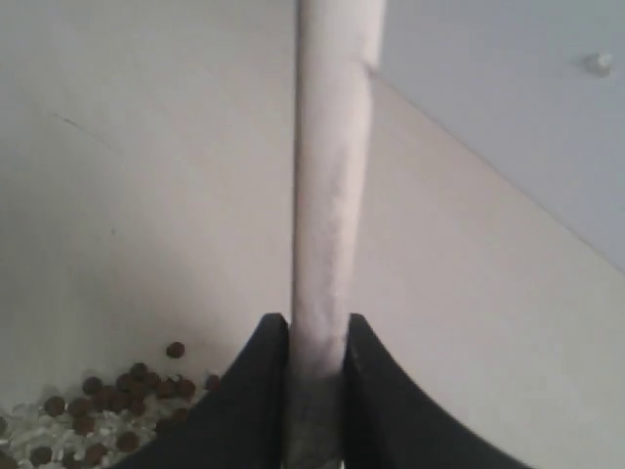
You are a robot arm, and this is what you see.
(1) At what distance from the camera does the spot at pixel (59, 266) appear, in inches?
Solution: Roughly 9.6 in.
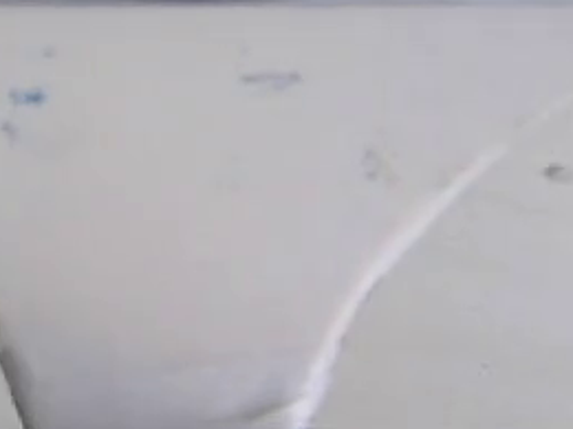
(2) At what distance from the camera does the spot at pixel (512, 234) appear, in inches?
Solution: Roughly 8.0 in.
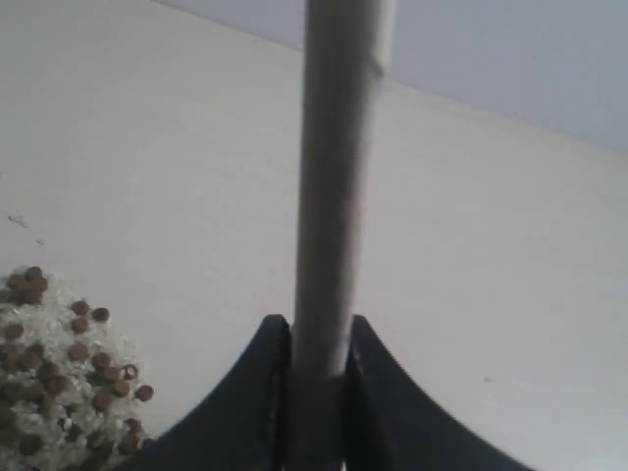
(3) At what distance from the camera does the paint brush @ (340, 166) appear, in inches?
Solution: Roughly 2.8 in.
